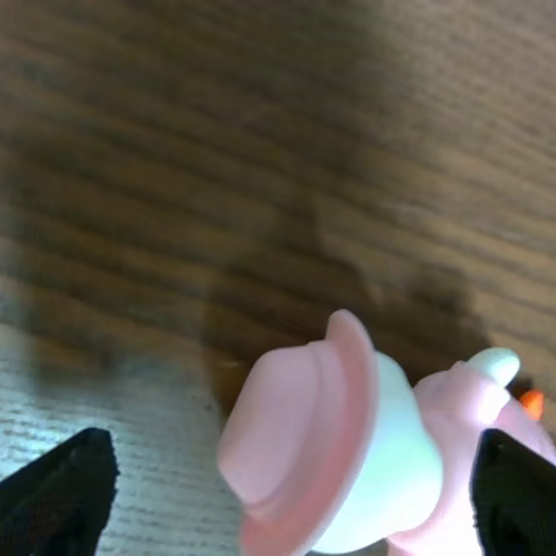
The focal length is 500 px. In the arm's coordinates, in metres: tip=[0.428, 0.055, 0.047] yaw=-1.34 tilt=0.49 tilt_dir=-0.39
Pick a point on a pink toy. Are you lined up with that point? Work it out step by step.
Pink toy: pixel (348, 448)
Going straight down, the gripper lands at: (249, 414)
Offset right in the image ≈ 0.017 m
Offset up in the image ≈ -0.002 m
Image right, in the arm's axes = (cos(yaw), sin(yaw)) = (cos(-1.34), sin(-1.34)) = (0.229, -0.973)
Image up, in the arm's axes = (-sin(yaw), cos(yaw)) = (0.973, 0.229)
Move = offset right · image right + offset up · image up = 0.017 · (0.229, -0.973) + (-0.002) · (0.973, 0.229) = (0.002, -0.017) m
New position = tip + move = (0.428, 0.055) + (0.002, -0.017) = (0.430, 0.038) m
Length of the move = √(0.002² + (-0.017)²) = 0.017 m
Lined up (within 0.02 m)? 0.017 < 0.02, so yes
